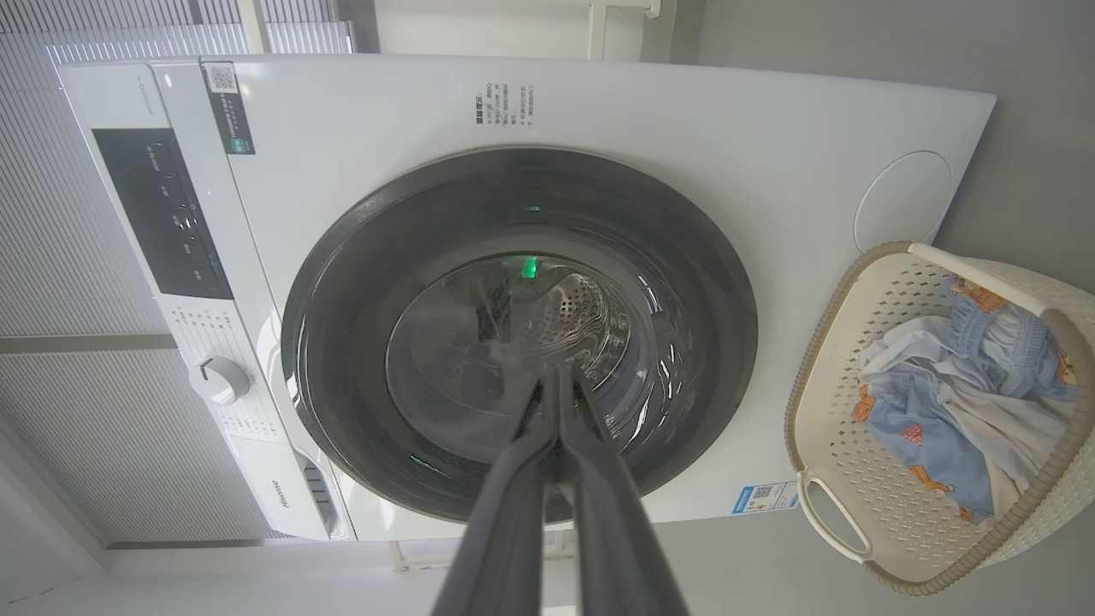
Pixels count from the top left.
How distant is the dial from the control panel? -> Roughly 16.9 cm.
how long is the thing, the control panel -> Roughly 14.9 cm.
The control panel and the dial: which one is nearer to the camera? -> The control panel.
